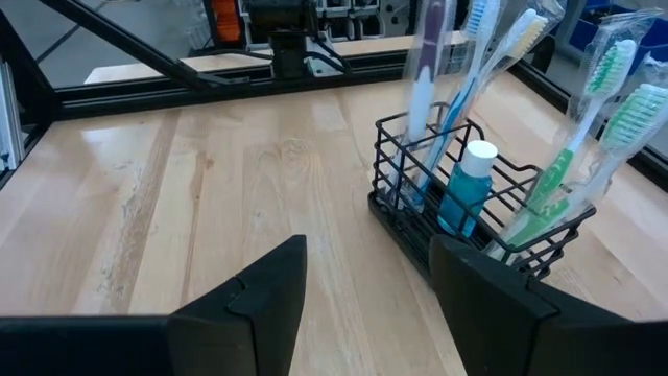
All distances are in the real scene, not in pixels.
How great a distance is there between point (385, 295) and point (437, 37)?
7.92 inches

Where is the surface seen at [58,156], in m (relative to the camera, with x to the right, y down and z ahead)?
(-0.359, -0.043, 0.431)

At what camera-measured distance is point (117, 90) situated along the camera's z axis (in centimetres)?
51.7

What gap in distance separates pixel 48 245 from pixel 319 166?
28.5 cm

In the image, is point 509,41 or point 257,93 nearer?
point 509,41

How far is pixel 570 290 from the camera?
0.902 feet

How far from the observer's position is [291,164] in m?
0.404

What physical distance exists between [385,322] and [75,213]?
340 mm

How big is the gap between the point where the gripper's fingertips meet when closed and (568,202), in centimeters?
13.4

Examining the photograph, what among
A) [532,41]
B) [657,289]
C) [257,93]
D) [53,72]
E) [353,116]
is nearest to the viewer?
[532,41]

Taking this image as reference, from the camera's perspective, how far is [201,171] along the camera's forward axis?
39.9 centimetres

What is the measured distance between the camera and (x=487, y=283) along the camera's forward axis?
71mm

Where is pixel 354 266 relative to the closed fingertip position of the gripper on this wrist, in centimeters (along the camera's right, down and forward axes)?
(0.6, 5.0, 19.0)

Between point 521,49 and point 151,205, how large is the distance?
0.369 m

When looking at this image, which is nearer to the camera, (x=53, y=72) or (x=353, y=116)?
(x=353, y=116)

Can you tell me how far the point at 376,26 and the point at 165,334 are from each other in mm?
2350

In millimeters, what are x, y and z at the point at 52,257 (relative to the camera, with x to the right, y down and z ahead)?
(-268, 64, 315)

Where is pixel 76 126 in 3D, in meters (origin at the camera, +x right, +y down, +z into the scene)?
(-0.374, -0.090, 0.480)

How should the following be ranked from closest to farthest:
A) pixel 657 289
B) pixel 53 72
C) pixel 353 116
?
pixel 657 289 → pixel 353 116 → pixel 53 72

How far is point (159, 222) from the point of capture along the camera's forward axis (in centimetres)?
34.2

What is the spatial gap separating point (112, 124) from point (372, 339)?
0.467m

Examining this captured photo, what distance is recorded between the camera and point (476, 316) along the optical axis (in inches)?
3.03

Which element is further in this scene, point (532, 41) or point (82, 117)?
point (82, 117)

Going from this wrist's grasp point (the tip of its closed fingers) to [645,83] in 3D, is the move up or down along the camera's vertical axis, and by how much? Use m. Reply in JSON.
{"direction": "up", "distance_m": 0.063}

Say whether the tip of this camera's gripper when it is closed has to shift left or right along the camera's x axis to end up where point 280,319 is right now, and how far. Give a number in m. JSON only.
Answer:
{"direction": "left", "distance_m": 0.023}

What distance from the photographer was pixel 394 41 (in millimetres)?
657

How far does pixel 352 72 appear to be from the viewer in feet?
1.748
